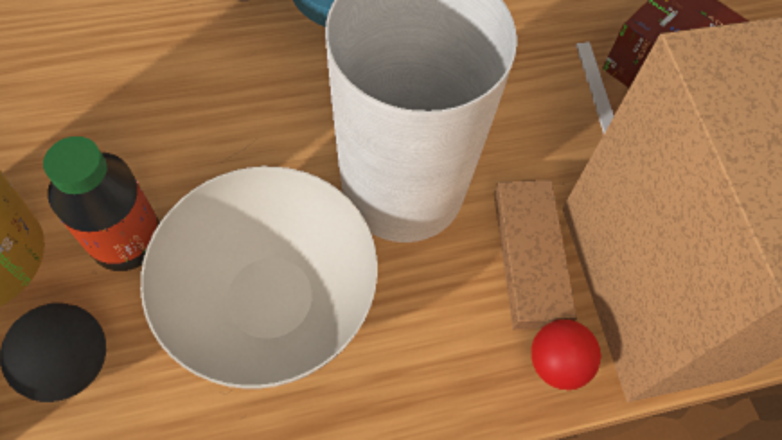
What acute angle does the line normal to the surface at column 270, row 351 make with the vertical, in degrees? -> 38°
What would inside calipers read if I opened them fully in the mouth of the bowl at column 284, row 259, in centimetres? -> 13.6 cm
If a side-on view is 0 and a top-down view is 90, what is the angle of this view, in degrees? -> 66°
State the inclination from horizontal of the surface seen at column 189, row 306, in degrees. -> 44°
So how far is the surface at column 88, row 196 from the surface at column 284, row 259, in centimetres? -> 13.6 cm
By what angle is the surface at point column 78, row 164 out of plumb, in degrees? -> 90°
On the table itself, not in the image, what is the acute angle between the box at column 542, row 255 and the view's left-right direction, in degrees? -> 86°
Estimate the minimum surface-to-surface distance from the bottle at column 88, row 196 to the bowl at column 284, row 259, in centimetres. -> 1.5 cm
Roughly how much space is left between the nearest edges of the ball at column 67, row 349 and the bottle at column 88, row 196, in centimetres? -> 3.5 cm
